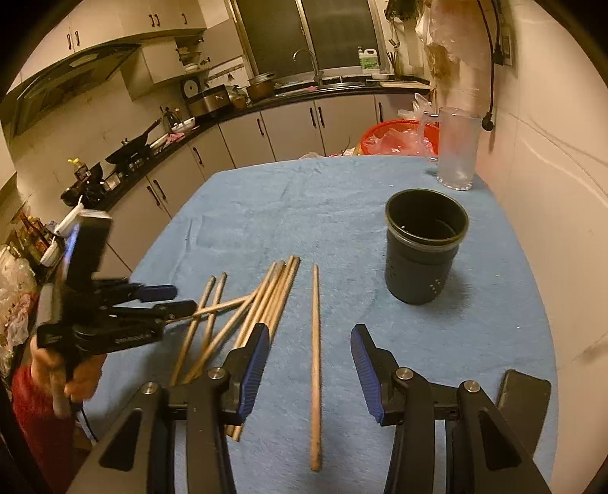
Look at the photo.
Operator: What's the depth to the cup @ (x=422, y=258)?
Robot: Around 7.3 in.
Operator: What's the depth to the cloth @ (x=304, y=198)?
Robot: Around 16.5 in.
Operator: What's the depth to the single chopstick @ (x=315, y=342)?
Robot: Around 9.2 in.
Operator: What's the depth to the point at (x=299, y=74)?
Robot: Around 58.1 in.
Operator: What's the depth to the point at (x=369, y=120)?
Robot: Around 46.2 in.
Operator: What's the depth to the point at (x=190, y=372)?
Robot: Around 8.9 in.
